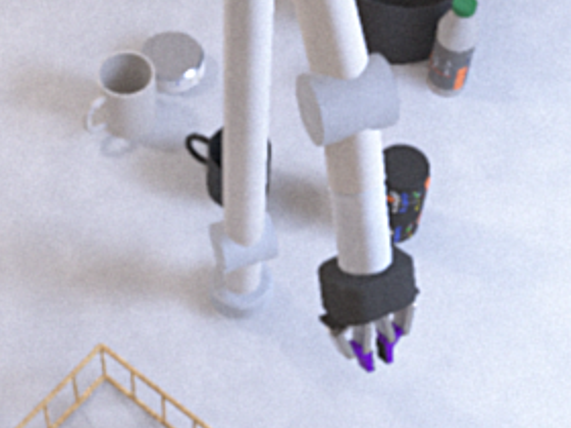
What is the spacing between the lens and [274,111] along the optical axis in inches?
69.80

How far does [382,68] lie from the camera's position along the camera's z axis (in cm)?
102.3

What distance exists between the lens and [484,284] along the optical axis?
1.65 m

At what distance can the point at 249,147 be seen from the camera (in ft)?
4.43

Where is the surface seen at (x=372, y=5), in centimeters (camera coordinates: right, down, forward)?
(11.0, -26.7, 173.6)

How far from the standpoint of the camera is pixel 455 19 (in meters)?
1.69

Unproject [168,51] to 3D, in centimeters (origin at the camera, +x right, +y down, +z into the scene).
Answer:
(-15.4, -21.3, 177.2)

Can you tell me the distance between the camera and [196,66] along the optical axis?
176.3 cm

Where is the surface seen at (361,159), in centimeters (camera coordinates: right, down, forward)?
(5.8, -4.2, 104.1)

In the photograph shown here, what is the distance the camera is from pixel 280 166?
172.6 centimetres

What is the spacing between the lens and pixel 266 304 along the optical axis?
1.60m

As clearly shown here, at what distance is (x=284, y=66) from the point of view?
1.81m
